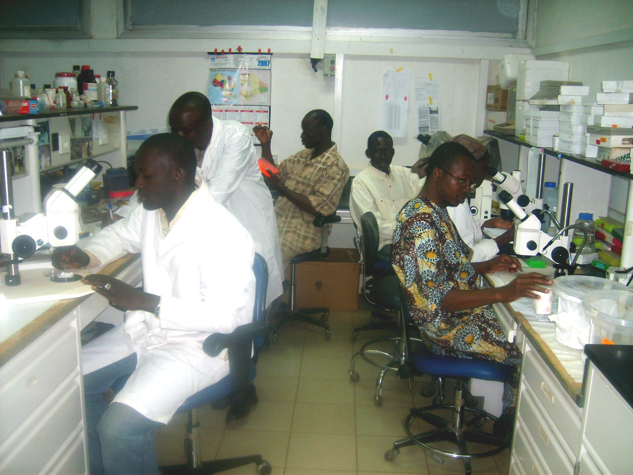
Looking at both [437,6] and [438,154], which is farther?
[437,6]

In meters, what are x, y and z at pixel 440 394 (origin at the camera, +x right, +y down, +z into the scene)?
(0.57, 0.72, 2.37)

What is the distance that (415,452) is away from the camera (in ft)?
7.05

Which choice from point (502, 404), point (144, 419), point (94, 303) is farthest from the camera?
point (502, 404)

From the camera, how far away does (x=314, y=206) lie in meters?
3.14

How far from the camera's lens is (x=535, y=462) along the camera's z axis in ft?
4.97

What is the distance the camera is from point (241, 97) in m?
4.03

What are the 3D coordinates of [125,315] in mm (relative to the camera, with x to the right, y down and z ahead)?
(-654, 268, 1775)

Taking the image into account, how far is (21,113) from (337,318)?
2225 mm

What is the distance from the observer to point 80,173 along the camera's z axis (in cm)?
172

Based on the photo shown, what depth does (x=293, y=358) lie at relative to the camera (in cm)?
297

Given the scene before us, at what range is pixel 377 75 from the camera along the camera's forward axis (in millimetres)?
4004

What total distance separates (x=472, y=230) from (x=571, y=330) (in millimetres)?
1115

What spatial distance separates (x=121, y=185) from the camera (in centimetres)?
329

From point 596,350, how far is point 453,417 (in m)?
1.03

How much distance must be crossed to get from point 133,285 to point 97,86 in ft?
5.39

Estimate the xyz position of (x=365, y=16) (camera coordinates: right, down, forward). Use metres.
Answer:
(0.37, -1.67, 3.94)

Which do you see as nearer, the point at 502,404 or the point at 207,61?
the point at 502,404

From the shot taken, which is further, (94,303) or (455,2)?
(455,2)

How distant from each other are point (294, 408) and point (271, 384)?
259mm

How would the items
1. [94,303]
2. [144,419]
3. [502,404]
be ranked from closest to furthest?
[144,419] < [94,303] < [502,404]

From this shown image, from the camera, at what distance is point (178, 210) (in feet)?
5.63

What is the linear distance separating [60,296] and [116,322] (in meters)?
0.96
